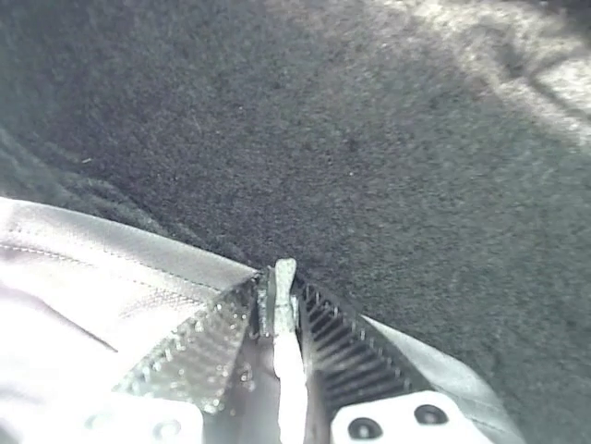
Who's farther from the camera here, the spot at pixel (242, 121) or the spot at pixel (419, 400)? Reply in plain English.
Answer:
The farther one is the spot at pixel (242, 121).
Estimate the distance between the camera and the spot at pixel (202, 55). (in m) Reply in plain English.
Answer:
Approximately 0.162 meters.
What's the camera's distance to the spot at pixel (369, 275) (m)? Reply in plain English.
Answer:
0.164 meters from the camera.
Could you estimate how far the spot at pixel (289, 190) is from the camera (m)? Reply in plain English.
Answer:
Roughly 0.164 meters.
